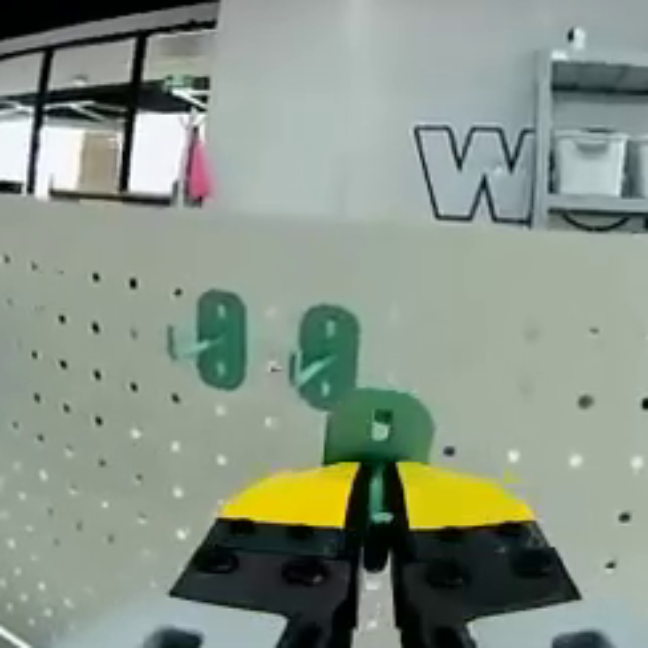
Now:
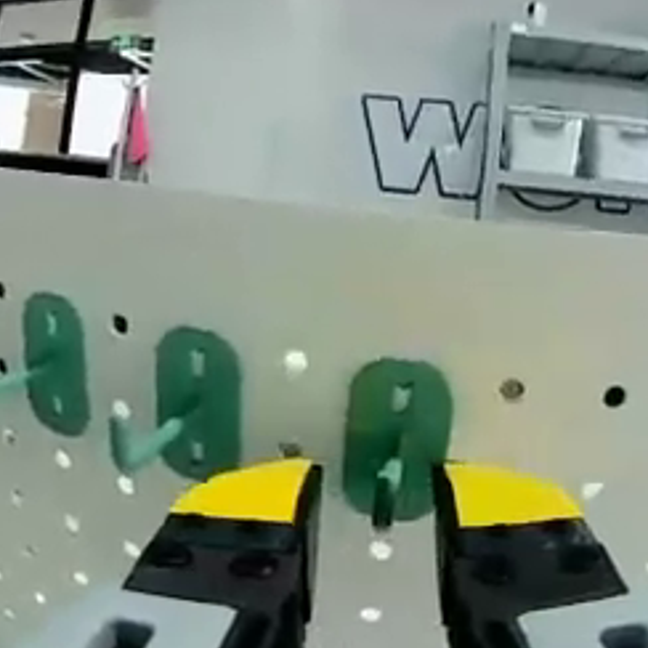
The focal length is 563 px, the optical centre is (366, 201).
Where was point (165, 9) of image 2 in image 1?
[219, 48]
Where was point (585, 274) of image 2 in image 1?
[566, 256]
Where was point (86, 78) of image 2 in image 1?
[143, 117]
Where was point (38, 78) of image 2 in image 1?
[92, 118]
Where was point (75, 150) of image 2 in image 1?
[134, 187]
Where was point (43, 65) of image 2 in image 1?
[97, 105]
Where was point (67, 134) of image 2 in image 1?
[126, 172]
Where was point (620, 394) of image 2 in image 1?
[594, 331]
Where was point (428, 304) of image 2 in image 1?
[473, 277]
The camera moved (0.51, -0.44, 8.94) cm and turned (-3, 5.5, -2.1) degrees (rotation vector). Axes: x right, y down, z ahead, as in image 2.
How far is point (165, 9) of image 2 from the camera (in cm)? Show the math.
In image 1: (219, 48)
Lens distortion: too large to triangulate
Depth ≈ 266.1 cm
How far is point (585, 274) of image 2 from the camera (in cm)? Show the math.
In image 1: (566, 256)
Lens distortion: too large to triangulate
Depth ≈ 12.1 cm
